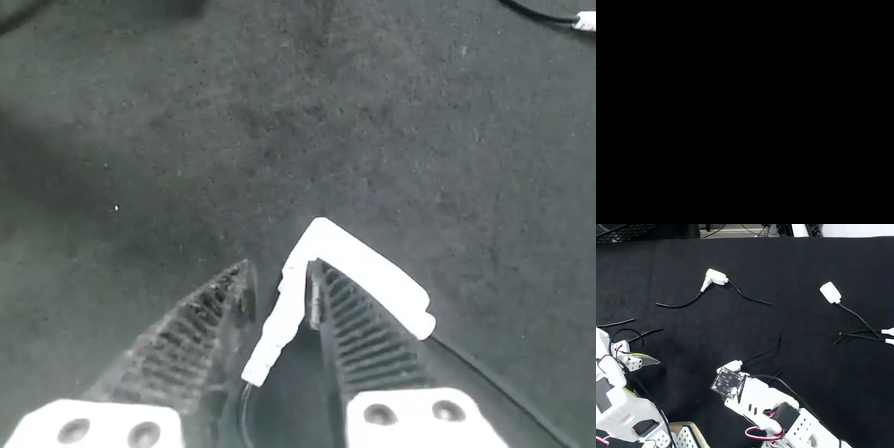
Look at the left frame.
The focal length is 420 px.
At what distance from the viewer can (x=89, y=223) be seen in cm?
16.3

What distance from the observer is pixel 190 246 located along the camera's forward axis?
167mm

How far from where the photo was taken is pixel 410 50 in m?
0.223

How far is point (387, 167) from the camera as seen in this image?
0.197 meters

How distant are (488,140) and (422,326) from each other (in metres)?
0.111

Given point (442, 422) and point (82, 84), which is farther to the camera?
point (82, 84)

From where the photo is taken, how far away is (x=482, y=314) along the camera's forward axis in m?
0.182

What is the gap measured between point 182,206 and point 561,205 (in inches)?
7.14

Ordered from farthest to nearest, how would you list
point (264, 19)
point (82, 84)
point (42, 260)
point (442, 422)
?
point (264, 19) > point (82, 84) > point (42, 260) > point (442, 422)

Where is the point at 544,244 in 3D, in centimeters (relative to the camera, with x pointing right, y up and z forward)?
(11.8, -1.2, 20.0)

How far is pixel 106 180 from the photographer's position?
169 millimetres

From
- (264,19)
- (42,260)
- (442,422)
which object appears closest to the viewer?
(442,422)

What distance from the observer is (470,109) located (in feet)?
0.715

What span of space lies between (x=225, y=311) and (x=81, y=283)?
0.076 metres

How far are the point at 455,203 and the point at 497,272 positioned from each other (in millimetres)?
36

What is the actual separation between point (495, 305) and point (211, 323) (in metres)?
0.135

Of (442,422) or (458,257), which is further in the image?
(458,257)

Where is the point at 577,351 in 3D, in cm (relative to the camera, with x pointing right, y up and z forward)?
(12.4, -5.8, 18.5)

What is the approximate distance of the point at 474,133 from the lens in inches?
8.40

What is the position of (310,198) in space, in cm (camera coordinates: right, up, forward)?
(0.8, 0.9, 18.4)

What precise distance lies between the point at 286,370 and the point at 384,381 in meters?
0.079

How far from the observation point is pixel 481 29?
23.9 centimetres
